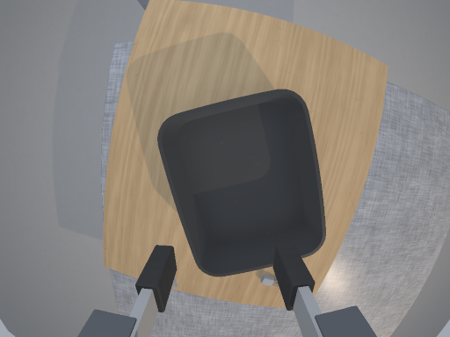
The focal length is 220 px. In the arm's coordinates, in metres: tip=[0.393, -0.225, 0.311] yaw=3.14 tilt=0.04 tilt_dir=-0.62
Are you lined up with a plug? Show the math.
Plug: pixel (269, 281)
Spot straight below the gripper: (228, 166)
Offset right in the picture ≈ 0.068 m
Offset up in the picture ≈ -0.198 m
Picture right, in the arm's axes = (cos(yaw), sin(yaw)) = (cos(3.14), sin(3.14)) = (-1.000, 0.002)
Picture up, in the arm's axes = (-sin(yaw), cos(yaw)) = (-0.002, -1.000)
Move = offset right * picture right + offset up * picture up = 0.068 * (-1.000, 0.002) + (-0.198) * (-0.002, -1.000) = (-0.068, 0.198) m
New position = tip + move = (0.393, -0.225) + (-0.068, 0.198) = (0.325, -0.027) m
Length of the move = sqrt((-0.068)^2 + 0.198^2) = 0.209 m
Lined up (within 0.02 m)? 0.209 >= 0.02, so no
